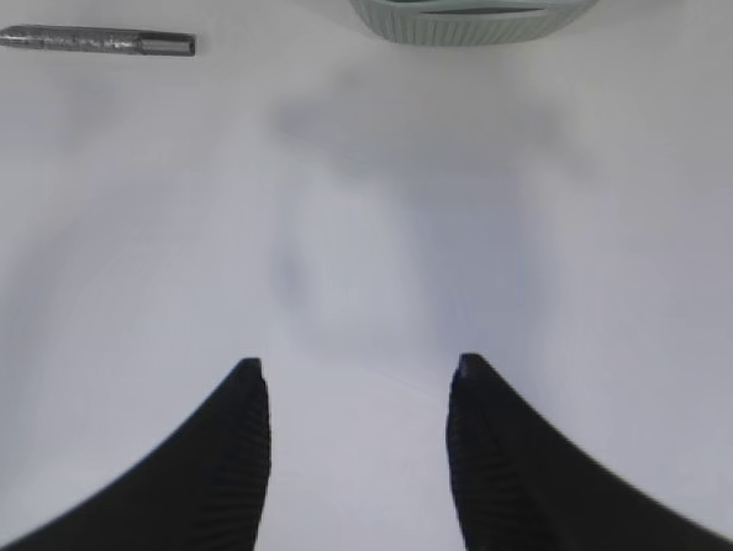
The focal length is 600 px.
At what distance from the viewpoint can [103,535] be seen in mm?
66

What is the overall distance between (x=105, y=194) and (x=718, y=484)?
0.411m

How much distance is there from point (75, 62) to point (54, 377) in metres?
0.200

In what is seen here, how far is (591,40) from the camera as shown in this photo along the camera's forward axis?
36.6 cm

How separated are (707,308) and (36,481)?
42.4cm

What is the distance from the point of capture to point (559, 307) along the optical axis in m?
0.369

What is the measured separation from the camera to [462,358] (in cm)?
36.0

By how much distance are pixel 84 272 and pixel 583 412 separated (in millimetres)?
319

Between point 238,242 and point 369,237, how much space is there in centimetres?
8.2

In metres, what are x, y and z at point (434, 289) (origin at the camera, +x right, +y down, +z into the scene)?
(0.042, 0.009, 0.373)

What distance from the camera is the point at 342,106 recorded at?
374 millimetres

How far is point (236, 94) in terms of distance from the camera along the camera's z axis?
1.238ft

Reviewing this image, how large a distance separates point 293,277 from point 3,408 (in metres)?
0.202

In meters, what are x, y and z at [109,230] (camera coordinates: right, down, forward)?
(-0.163, -0.029, 0.383)

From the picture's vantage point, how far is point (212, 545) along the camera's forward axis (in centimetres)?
8.0

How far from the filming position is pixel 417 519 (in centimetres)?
37.7

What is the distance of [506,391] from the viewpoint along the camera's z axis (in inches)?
4.05

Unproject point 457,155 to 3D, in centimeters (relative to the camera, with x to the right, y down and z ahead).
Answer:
(5.6, -7.4, 37.1)
